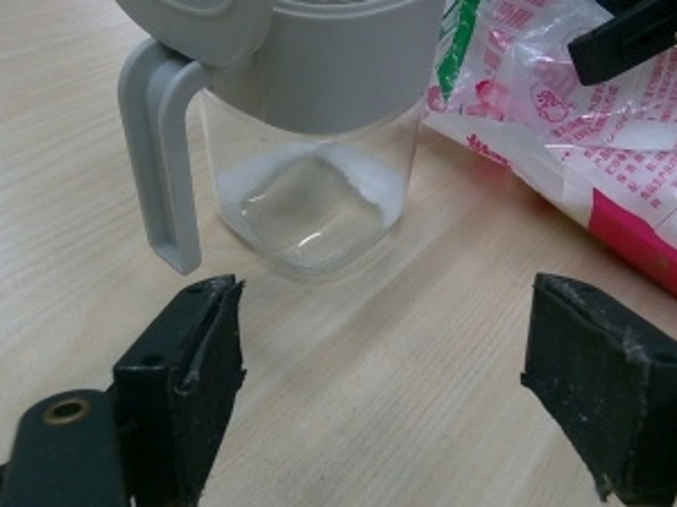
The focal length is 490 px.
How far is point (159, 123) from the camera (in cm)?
13.0
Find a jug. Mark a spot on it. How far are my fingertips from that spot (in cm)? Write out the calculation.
Where the fingertips would meet: pixel (388, 304), depth ≈ 11.4 cm
Jug: pixel (304, 71), depth ≈ 13.6 cm
Forward = object depth − fingertip depth = 13.6 − 11.4 = 2.2 cm
Right of the fingertips ≈ -2.1 cm
Down from the fingertips ≈ -6.3 cm
Distance = √(forward² + right² + down²) = √(2.2² + (-2.1)² + (-6.3)²) = 7.0 cm
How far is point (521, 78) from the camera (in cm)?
24.7
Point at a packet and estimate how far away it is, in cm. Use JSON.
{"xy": [655, 152], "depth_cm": 19.0}
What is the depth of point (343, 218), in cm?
18.5
